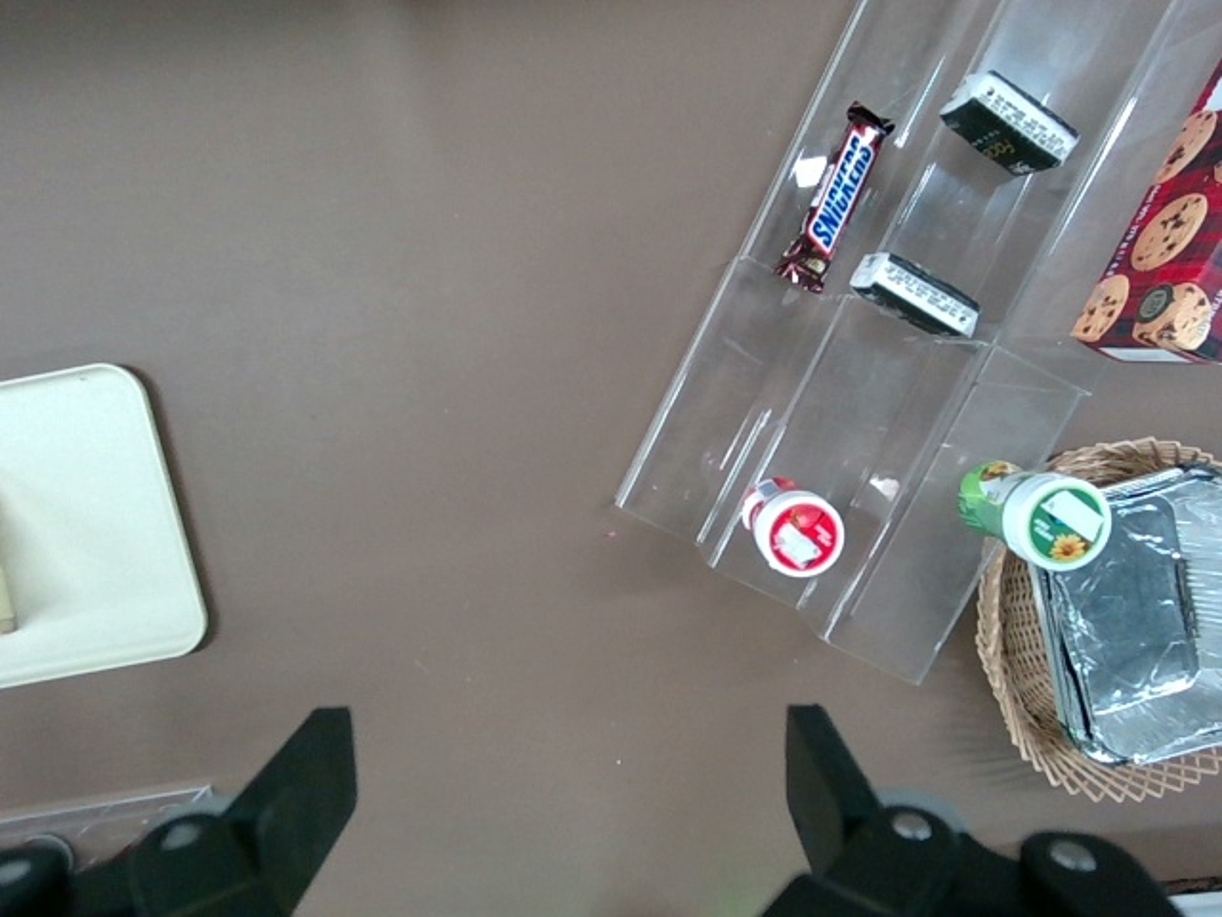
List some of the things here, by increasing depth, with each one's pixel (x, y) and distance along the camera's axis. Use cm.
- white green bottle: [1051, 520], 39.7 cm
- white red bottle: [797, 532], 41.0 cm
- chocolate bar: [886, 279], 47.7 cm
- chocolate bar: [806, 262], 52.6 cm
- clear plastic tray: [877, 415], 61.3 cm

